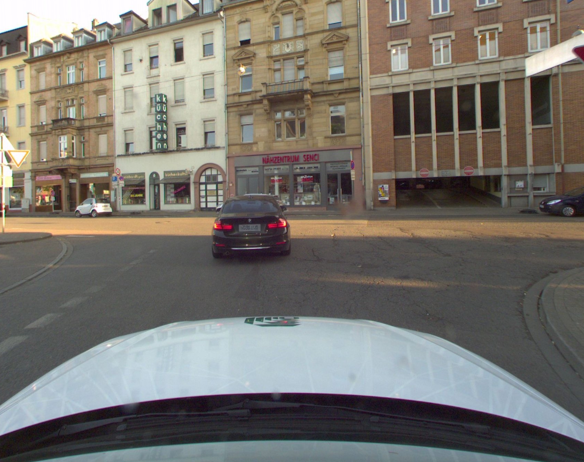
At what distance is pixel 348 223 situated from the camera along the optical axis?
14003 mm

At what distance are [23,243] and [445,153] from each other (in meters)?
23.1

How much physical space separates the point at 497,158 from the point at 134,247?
21.8 metres

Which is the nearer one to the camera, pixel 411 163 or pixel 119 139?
pixel 411 163

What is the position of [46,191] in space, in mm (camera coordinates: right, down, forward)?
(-27069, -4258, 34458)

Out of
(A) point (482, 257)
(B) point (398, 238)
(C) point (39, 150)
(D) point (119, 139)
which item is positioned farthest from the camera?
(C) point (39, 150)

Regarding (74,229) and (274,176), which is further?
(274,176)

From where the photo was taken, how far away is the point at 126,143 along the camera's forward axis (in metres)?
29.5

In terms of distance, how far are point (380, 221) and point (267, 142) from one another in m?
13.4

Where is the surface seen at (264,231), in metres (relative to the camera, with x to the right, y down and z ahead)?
(-0.59, 0.01, 6.91)

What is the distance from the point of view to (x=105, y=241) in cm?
1136

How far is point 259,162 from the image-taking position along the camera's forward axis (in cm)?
2560

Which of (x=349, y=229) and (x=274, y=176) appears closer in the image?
(x=349, y=229)

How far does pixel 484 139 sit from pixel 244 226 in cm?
2064

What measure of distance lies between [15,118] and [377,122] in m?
37.4

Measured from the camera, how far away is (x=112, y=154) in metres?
29.5

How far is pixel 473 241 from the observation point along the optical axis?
31.0 feet

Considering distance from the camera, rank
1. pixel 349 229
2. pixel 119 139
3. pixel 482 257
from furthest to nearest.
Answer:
pixel 119 139, pixel 349 229, pixel 482 257

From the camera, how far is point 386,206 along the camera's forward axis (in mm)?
23645

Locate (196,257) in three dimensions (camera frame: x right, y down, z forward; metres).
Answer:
(-2.25, 0.59, 7.78)

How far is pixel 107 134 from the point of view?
29467mm

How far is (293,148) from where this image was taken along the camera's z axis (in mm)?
24890

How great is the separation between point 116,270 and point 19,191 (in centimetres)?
4203
